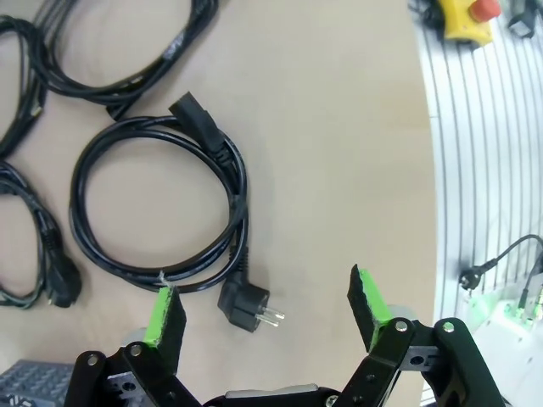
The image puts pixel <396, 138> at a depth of 0.245 m.
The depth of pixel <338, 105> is 0.239 m.
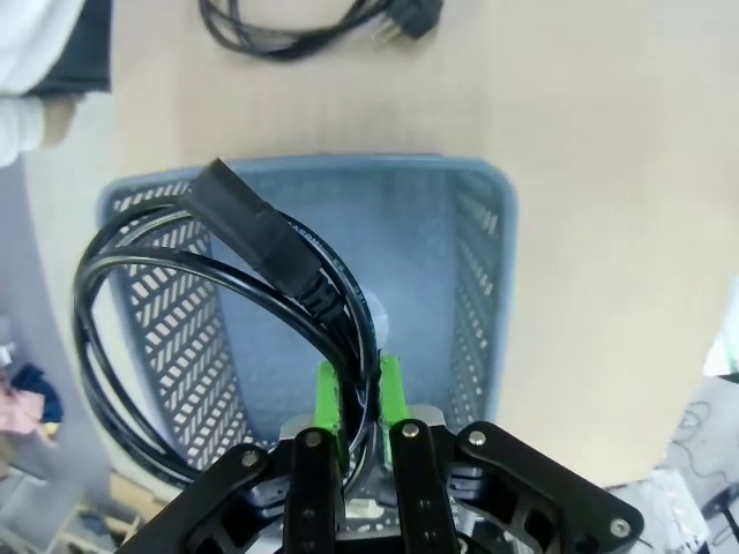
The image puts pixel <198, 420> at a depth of 0.305 m.
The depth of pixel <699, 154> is 0.270 m.
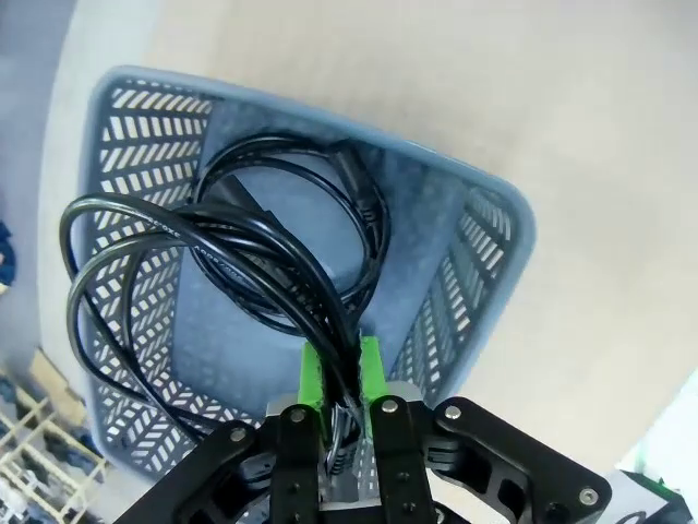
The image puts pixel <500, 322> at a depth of 0.299 m.
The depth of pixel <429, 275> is 0.291 m.
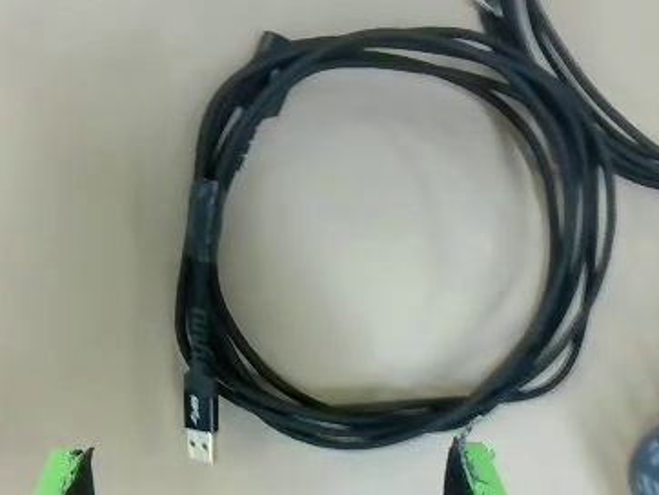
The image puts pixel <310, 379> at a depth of 0.258 m.
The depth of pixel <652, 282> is 0.278 m.
